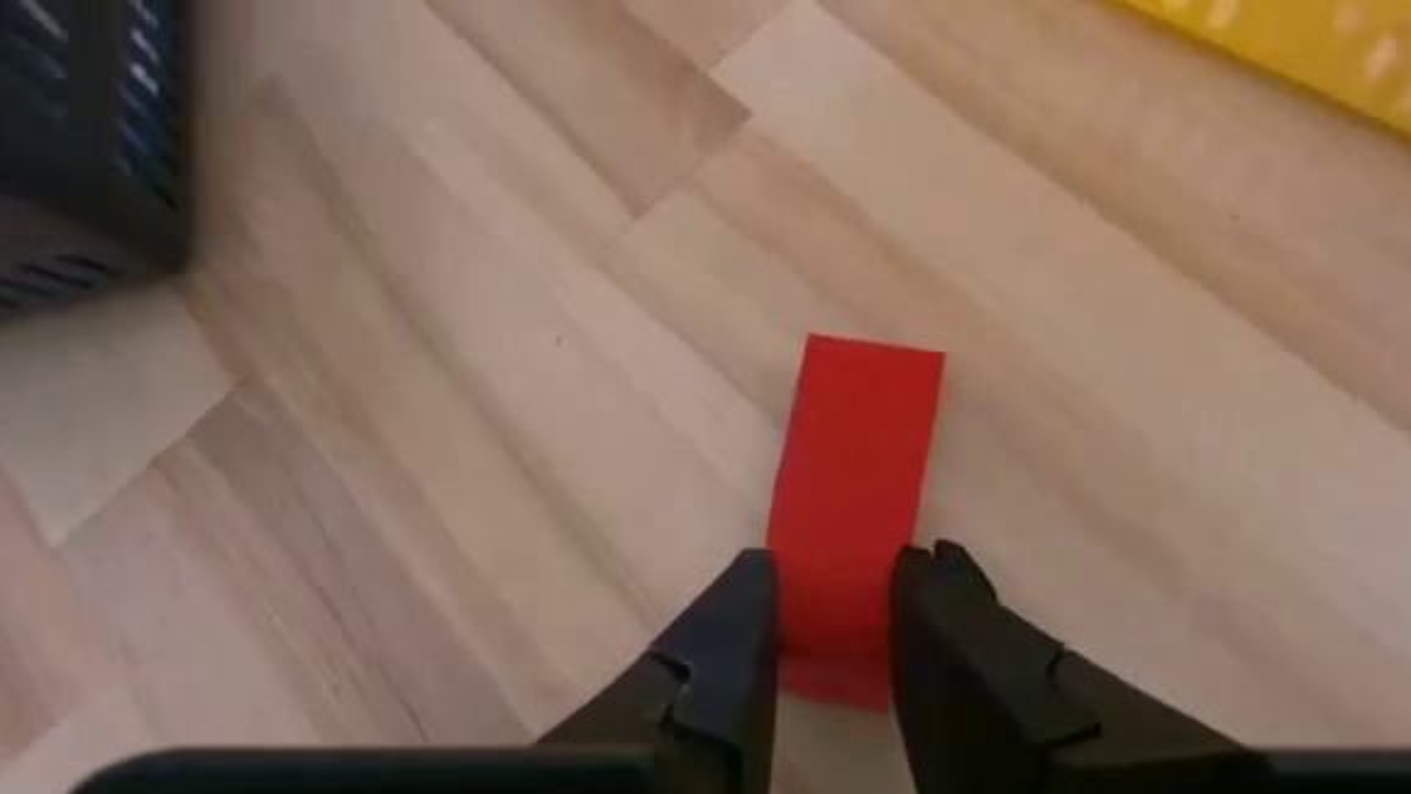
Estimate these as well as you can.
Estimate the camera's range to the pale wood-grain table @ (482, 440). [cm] 12.4 centimetres
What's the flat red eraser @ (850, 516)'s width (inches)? 0.8 inches
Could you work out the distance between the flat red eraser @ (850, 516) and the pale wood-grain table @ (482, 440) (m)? 0.059 metres
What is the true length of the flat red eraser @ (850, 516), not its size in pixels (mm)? 50 millimetres
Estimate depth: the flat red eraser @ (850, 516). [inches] 4.3 inches
